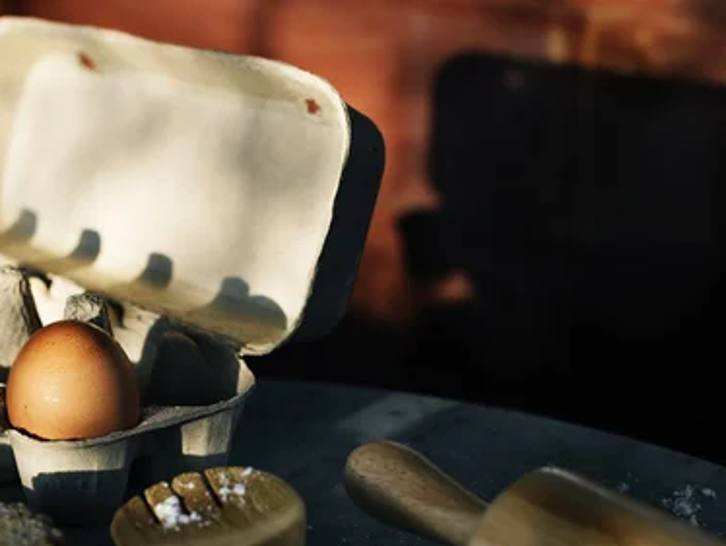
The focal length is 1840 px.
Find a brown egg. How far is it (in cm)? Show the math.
Location: (72, 383)
Endpoints: (6, 381), (138, 387)
Span in the image = √((138 − 6)² + (387 − 381)²) = 132 px
Real span ≈ 4.3 cm
Depth = focal length × real span / span in the image = 1840 × 4.3 / 132 = 59.9 cm
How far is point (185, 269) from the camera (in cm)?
74.0
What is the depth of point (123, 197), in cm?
76.7
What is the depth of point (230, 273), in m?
0.721
